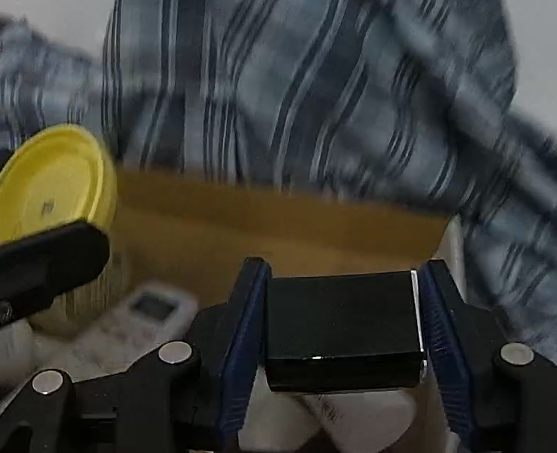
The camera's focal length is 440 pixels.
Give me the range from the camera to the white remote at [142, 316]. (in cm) It's roughly 22.4 cm from the lens.
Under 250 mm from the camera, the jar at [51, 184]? Yes
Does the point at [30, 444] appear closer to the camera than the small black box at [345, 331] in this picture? Yes
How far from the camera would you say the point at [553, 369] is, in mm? I'd say 72 mm.
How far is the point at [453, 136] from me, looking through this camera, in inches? That's 9.4 in.
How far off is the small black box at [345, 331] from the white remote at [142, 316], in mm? Close to 145 mm.
